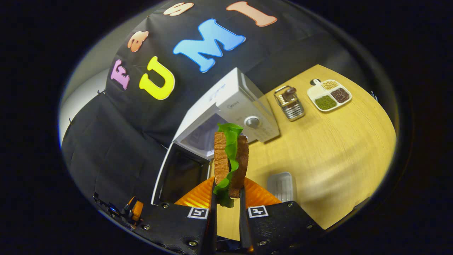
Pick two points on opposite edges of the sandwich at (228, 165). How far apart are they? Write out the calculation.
Actual size ≈ 3.5 cm
Edge pixels: (214, 165), (247, 165)
Size in pixels = 247 − 214 = 33 px
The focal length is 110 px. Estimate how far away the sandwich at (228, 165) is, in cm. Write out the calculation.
Distance = focal length × actual size ÷ size in pixels = 110 × 3.5 ÷ 33 = 11.7 cm
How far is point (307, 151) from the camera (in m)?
0.26
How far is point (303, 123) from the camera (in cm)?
31.8
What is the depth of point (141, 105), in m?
0.68
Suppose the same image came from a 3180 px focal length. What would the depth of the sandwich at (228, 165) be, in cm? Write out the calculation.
Distance = focal length × actual size ÷ size in pixels = 3180 × 3.5 ÷ 33 = 337.3 cm
